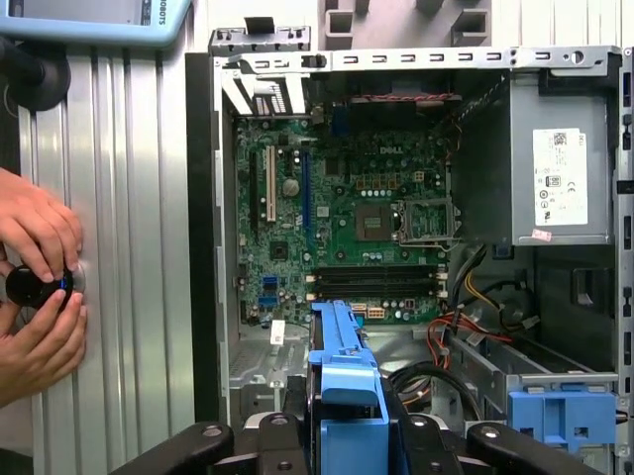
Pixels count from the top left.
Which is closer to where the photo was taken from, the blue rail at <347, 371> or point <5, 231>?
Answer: blue rail at <347, 371>
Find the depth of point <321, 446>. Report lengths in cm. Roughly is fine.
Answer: 12
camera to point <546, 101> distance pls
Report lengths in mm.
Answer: 313
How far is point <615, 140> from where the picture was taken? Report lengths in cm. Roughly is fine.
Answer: 30
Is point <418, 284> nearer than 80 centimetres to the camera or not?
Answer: Yes.
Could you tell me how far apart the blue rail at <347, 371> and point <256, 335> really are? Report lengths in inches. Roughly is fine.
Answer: 14
